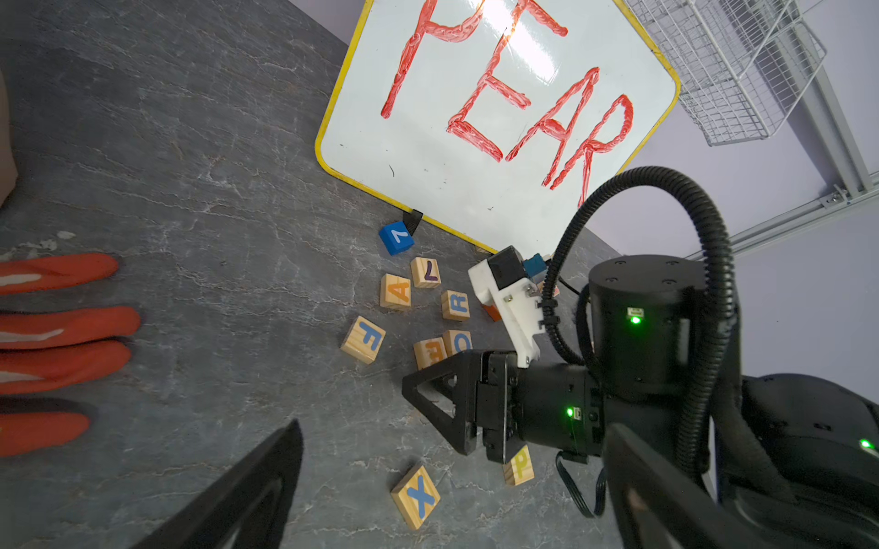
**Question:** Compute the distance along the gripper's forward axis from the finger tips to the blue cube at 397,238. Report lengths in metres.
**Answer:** Approx. 0.271m.

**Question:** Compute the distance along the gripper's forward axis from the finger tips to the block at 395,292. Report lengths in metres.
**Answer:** Approx. 0.218m.

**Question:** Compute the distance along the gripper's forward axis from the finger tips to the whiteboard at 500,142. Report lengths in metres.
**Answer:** Approx. 0.323m.

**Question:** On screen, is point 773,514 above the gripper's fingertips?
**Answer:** No.

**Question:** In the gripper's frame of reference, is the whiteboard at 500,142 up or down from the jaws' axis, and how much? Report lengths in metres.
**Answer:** Shift 0.051m up.

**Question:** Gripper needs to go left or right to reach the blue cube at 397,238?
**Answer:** I'm going with left.

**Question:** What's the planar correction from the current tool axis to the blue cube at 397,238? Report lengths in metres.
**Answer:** It's 0.053m left and 0.042m down in the gripper's frame.

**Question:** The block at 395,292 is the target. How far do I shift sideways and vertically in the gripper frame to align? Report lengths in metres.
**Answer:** The sideways and vertical offset from the gripper's axis to the block at 395,292 is 0.050m left and 0.077m down.

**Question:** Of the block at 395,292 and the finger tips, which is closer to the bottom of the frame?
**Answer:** The finger tips are closer to the bottom edge than the block at 395,292.

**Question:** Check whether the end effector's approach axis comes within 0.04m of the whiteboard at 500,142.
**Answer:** no

